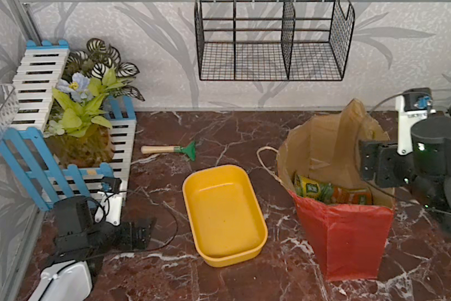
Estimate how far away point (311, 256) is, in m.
0.94
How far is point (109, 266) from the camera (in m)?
0.93
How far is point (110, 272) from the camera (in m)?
0.92
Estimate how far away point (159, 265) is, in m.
0.93
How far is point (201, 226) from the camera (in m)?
0.97
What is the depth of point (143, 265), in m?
0.93
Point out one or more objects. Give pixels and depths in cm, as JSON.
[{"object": "black wire basket", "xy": [241, 32], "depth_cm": 107.6}, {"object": "potted artificial plant", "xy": [82, 133], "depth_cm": 92.3}, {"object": "small green rake", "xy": [191, 150], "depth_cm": 116.1}]
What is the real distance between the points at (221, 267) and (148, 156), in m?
0.39
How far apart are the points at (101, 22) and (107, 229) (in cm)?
55.7
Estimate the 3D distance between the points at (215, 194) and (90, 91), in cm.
39.0
